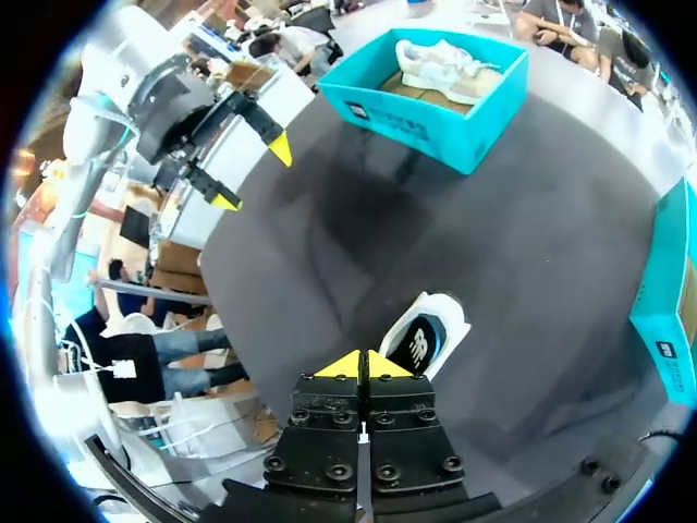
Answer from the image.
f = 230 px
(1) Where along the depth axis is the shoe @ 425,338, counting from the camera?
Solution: 262 millimetres
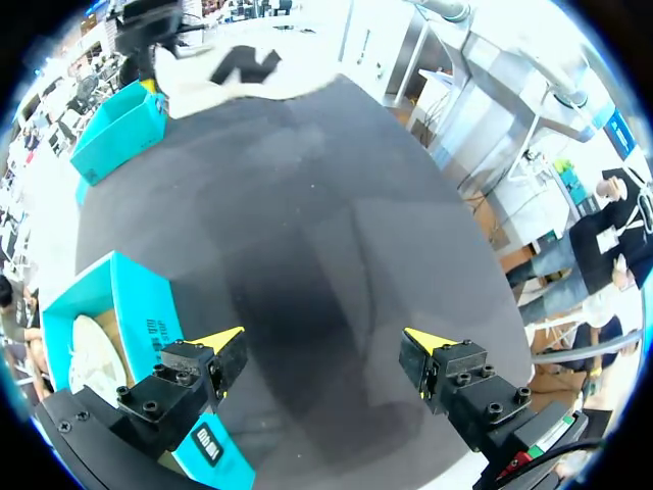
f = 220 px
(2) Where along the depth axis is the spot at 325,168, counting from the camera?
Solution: 415 millimetres
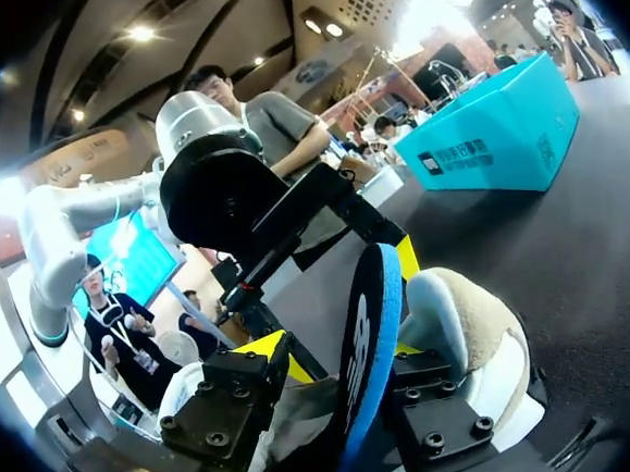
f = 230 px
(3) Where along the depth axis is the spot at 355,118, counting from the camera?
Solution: 5796 millimetres
